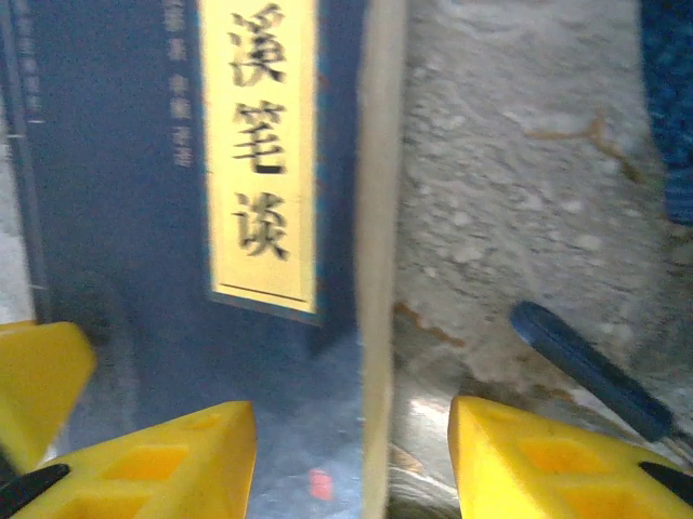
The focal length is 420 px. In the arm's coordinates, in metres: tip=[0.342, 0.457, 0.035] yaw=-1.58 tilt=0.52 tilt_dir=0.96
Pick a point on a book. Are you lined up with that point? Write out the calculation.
Book: at (120, 216)
Spot straight below the gripper: (369, 400)
Error right in the image ≈ -0.073 m
Error up in the image ≈ 0.044 m
Image right, in the arm's axes = (cos(yaw), sin(yaw)) = (cos(-1.58), sin(-1.58)) = (-0.009, -1.000)
Image up, in the arm's axes = (-sin(yaw), cos(yaw)) = (1.000, -0.009)
Move = error right × image right + error up × image up = -0.073 × (-0.009, -1.000) + 0.044 × (1.000, -0.009) = (0.045, 0.073) m
New position = tip + move = (0.342, 0.457) + (0.045, 0.073) = (0.387, 0.530) m
Distance to move = √(0.045² + 0.073²) = 0.086 m
Lined up (within 0.02 m)? 0.086 ≥ 0.02, so no
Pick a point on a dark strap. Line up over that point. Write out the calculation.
Dark strap: at (590, 369)
Spot straight below the gripper: (369, 400)
Error right in the image ≈ 0.046 m
Error up in the image ≈ 0.015 m
Image right, in the arm's axes = (cos(yaw), sin(yaw)) = (cos(-1.58), sin(-1.58)) = (-0.009, -1.000)
Image up, in the arm's axes = (-sin(yaw), cos(yaw)) = (1.000, -0.009)
Move = error right × image right + error up × image up = 0.046 × (-0.009, -1.000) + 0.015 × (1.000, -0.009) = (0.015, -0.046) m
New position = tip + move = (0.342, 0.457) + (0.015, -0.046) = (0.357, 0.411) m
Distance to move = √(0.015² + (-0.046)²) = 0.048 m
Lined up before the move (within 0.02 m)? 0.048 ≥ 0.02, so no
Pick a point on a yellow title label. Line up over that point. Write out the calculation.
Yellow title label: at (261, 151)
Spot straight below the gripper: (369, 400)
Error right in the image ≈ -0.024 m
Error up in the image ≈ 0.059 m
Image right, in the arm's axes = (cos(yaw), sin(yaw)) = (cos(-1.58), sin(-1.58)) = (-0.009, -1.000)
Image up, in the arm's axes = (-sin(yaw), cos(yaw)) = (1.000, -0.009)
Move = error right × image right + error up × image up = -0.024 × (-0.009, -1.000) + 0.059 × (1.000, -0.009) = (0.059, 0.023) m
New position = tip + move = (0.342, 0.457) + (0.059, 0.023) = (0.401, 0.480) m
Distance to move = √(0.059² + 0.023²) = 0.063 m
Lined up before the move (within 0.02 m)? 0.063 ≥ 0.02, so no
